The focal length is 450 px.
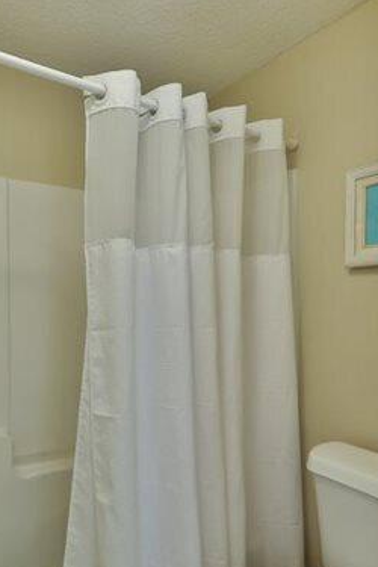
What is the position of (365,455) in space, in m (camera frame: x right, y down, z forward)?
(0.51, 0.51, 1.33)

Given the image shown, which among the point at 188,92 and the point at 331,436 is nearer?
the point at 331,436

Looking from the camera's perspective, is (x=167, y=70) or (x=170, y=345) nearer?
(x=170, y=345)

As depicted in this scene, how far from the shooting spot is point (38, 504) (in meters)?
1.65

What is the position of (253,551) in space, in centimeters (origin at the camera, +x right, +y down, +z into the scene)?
(22, 96, 157)

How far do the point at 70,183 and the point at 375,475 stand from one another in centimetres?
154

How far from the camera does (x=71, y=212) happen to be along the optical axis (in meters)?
1.88

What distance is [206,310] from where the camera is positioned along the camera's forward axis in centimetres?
142

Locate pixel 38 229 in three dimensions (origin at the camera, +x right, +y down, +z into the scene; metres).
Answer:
(-0.61, -0.21, 1.80)

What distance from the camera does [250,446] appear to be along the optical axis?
160 cm

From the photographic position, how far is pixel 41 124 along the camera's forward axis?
6.13ft

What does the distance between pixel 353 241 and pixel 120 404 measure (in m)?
0.89

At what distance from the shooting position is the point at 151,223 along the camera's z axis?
143cm

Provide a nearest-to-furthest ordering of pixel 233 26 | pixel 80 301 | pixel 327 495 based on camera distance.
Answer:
pixel 327 495 → pixel 233 26 → pixel 80 301

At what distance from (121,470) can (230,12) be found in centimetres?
144

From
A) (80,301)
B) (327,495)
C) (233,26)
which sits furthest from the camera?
(80,301)

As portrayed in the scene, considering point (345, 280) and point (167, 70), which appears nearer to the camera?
point (345, 280)

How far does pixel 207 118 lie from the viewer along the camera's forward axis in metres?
1.55

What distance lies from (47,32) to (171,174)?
67cm

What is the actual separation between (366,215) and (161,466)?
3.28 ft

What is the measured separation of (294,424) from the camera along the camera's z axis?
1.56 metres

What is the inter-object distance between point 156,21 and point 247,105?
518mm

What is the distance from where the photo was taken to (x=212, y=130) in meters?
1.62
